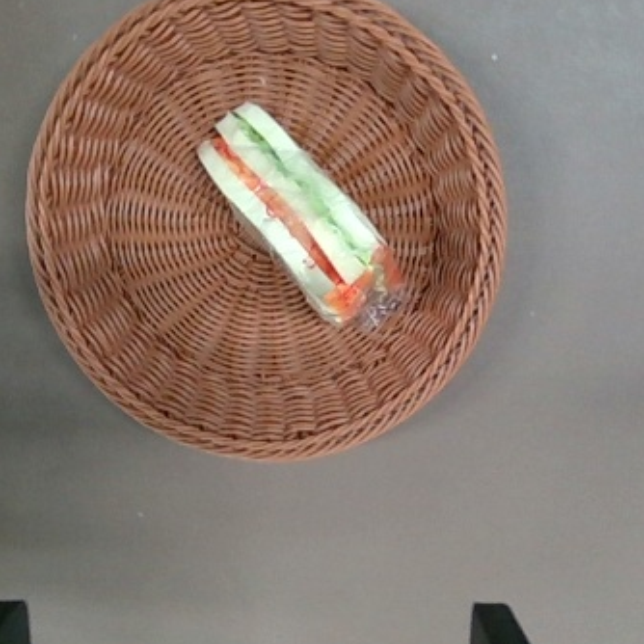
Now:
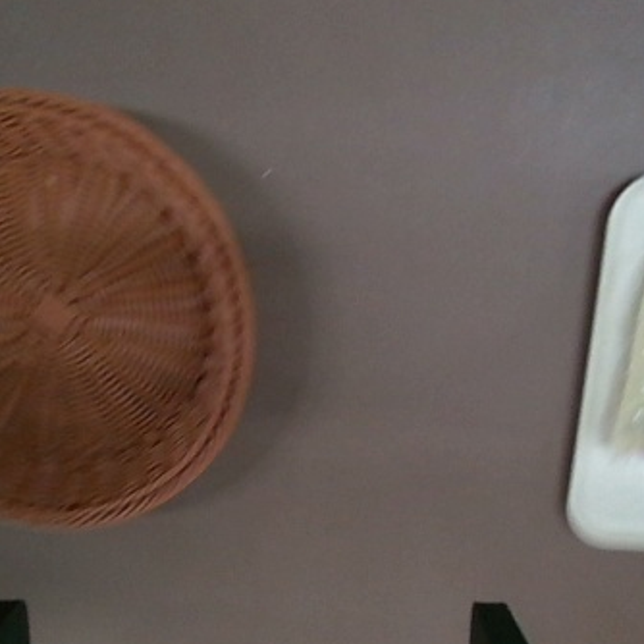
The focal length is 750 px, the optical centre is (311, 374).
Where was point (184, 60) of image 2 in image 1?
out of view
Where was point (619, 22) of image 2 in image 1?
out of view
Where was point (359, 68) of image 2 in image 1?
out of view
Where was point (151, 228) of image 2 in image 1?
[374, 124]
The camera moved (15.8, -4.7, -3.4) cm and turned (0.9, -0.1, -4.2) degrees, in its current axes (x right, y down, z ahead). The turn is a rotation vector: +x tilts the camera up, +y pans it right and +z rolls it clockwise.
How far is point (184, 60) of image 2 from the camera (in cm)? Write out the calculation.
Same point in image 1: out of view, so can't triangulate
Estimated depth ≈ 48.6 cm
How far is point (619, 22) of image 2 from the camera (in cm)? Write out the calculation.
Same point in image 1: out of view, so can't triangulate
Estimated depth ≈ 45.9 cm
